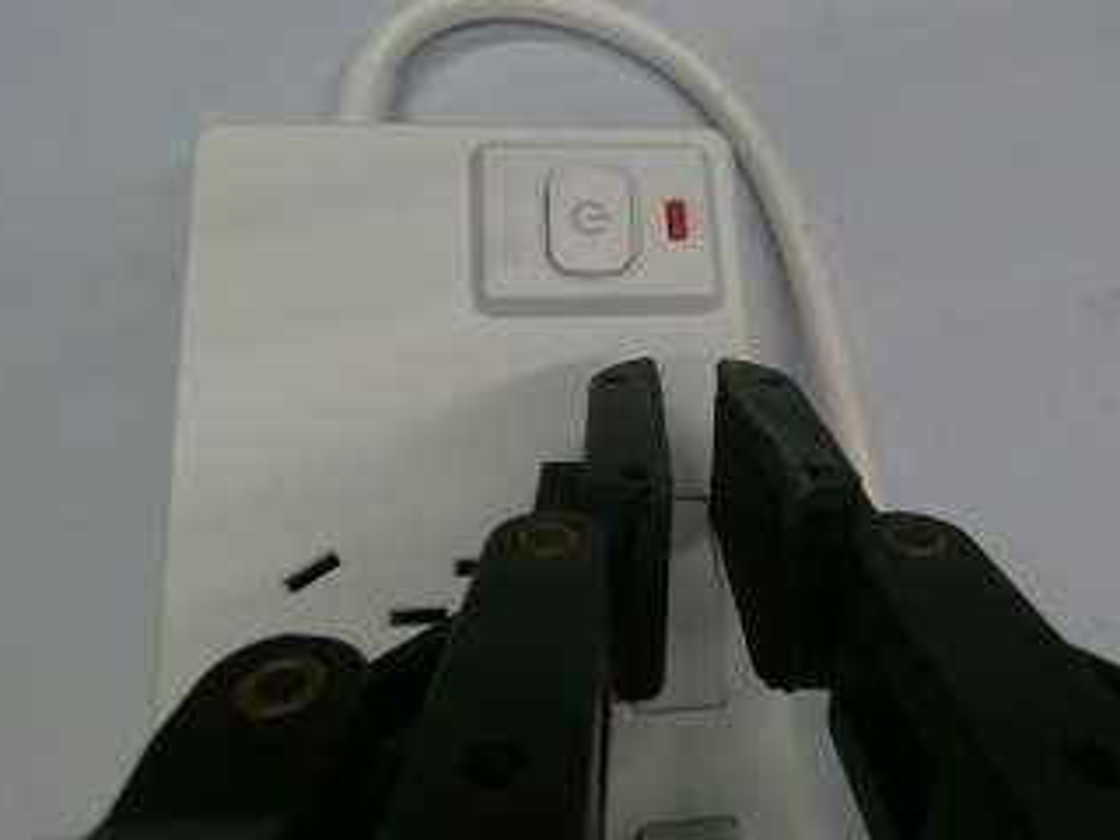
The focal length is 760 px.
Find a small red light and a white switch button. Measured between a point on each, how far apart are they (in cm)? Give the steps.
Small red light: at (677, 222), depth ≈ 12.0 cm
White switch button: at (589, 190), depth ≈ 11.9 cm
Offset in the image plane ≈ 1.5 cm
Depth offset = 12.0 − 11.9 = 0.1 cm
Distance = √(offset in the image plane² + depth offset²) = √(1.5² + 0.1²) = 1.5 cm
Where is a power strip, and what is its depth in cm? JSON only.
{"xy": [439, 267], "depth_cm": 11.6}
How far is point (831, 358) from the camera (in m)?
0.13
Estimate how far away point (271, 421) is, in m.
0.11
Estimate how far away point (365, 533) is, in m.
0.11
